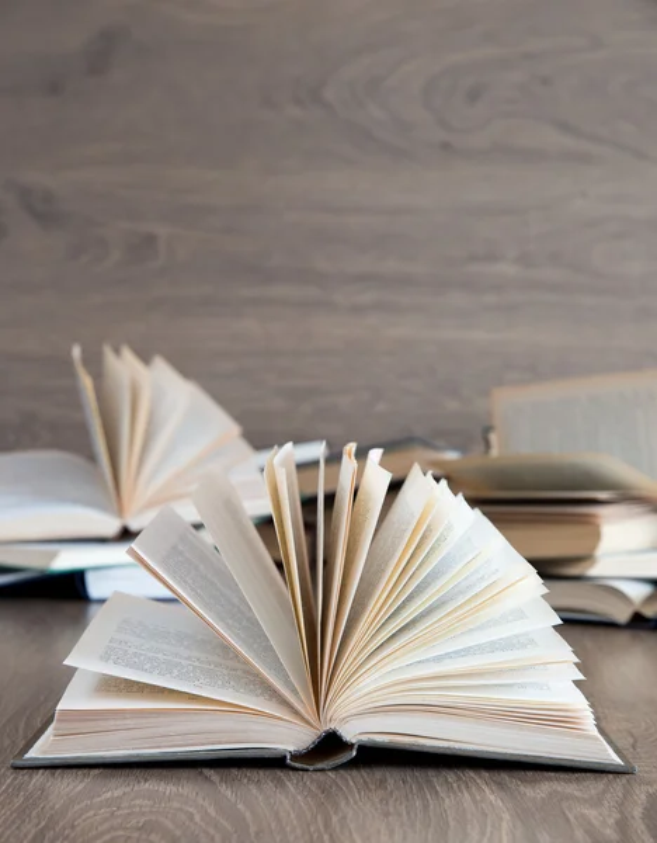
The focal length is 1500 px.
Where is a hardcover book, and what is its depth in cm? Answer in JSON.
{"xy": [326, 638], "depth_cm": 66.3}
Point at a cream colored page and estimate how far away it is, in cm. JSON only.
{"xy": [337, 550], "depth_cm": 66.6}
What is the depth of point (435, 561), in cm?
67.3
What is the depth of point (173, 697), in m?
0.672
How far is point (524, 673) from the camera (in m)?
0.670
